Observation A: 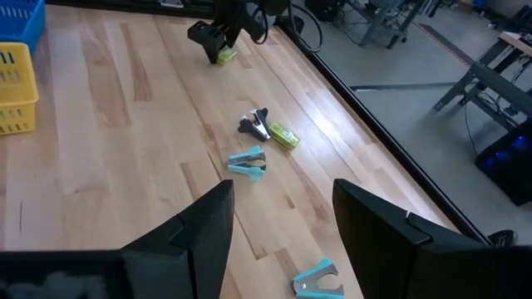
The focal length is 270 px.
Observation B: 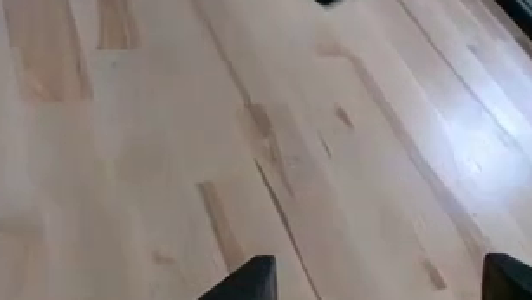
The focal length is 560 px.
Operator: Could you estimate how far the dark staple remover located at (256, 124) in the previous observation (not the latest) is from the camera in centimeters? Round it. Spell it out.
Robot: Forty-four centimetres
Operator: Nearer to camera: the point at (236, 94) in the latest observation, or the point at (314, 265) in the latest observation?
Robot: The point at (314, 265) in the latest observation
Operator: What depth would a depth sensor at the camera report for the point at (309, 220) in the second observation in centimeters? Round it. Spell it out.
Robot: Thirty-six centimetres
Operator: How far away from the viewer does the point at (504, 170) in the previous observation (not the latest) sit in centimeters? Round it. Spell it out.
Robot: Two hundred eleven centimetres
